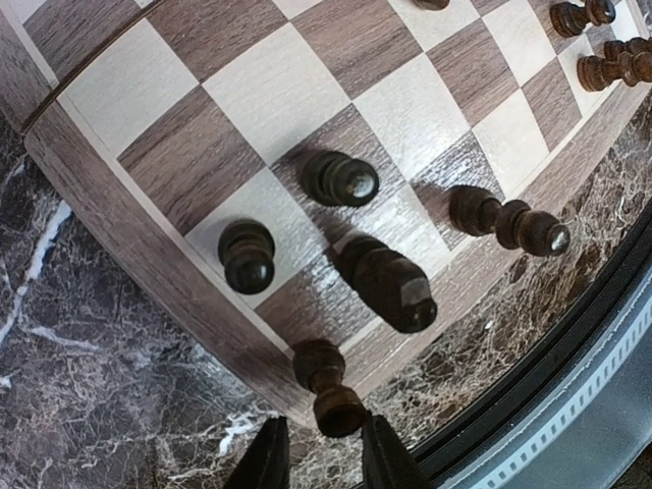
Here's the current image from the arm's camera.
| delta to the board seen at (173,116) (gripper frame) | 4.1 centimetres left, 8.4 centimetres up, 2.8 centimetres forward |
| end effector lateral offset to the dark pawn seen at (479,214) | 4.7 centimetres right |
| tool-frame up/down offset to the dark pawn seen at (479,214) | 5.5 centimetres up |
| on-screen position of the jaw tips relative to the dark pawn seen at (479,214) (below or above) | below |
